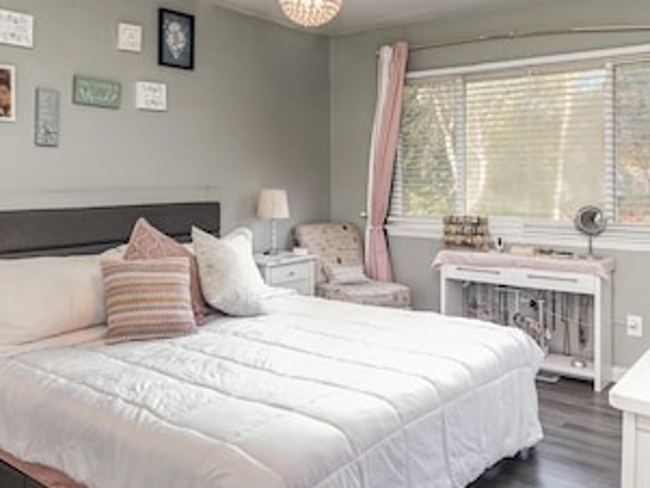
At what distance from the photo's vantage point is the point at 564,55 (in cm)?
446

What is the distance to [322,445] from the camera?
1924mm

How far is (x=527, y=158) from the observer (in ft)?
15.4

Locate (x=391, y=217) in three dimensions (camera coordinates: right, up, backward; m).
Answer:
(0.54, 0.25, -5.42)

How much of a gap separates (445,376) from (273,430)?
2.85 ft

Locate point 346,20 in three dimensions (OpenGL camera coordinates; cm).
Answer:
(17, 183, -505)

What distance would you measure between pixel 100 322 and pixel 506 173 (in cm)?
312

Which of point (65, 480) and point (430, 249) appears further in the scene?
point (430, 249)

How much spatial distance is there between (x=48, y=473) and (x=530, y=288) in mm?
3370

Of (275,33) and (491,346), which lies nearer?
(491,346)

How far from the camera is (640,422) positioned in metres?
1.52

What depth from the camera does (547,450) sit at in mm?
3369

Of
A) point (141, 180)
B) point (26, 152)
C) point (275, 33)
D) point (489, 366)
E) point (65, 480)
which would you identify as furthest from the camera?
point (275, 33)

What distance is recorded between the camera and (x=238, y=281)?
131 inches

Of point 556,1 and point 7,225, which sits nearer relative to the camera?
point 7,225

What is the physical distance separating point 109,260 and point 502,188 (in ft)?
9.81

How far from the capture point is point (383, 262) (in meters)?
5.37

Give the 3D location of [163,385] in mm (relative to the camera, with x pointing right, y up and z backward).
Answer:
(-590, -501, -2313)

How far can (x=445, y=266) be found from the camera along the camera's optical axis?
15.6 ft

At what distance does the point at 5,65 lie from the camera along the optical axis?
323 cm

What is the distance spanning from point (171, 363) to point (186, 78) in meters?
2.40

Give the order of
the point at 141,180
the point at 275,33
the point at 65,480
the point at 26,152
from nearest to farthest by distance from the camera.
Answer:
the point at 65,480
the point at 26,152
the point at 141,180
the point at 275,33

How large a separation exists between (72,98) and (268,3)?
1.66 meters
